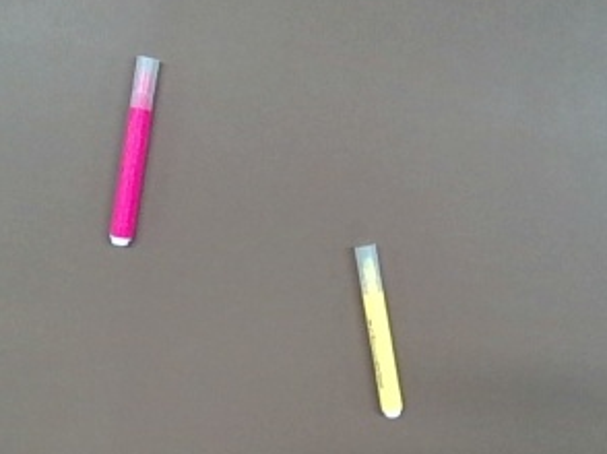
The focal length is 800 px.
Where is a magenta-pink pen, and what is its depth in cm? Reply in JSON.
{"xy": [147, 67], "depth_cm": 55.7}
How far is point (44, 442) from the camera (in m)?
0.610
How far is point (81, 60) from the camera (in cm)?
55.8
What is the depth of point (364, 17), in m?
0.557
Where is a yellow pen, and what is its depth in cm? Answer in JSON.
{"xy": [368, 256], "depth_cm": 58.9}
